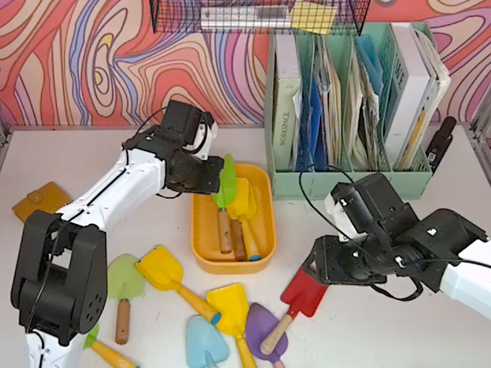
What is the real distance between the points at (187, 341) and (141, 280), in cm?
14.9
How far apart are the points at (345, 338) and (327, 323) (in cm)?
4.2
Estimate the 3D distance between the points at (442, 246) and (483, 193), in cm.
67.4
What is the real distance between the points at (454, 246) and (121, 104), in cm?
87.6
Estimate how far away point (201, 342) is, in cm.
88.6
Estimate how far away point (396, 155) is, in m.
1.108
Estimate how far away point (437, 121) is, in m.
1.049
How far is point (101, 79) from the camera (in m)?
1.163
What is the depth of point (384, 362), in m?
0.874
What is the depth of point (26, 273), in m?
0.564
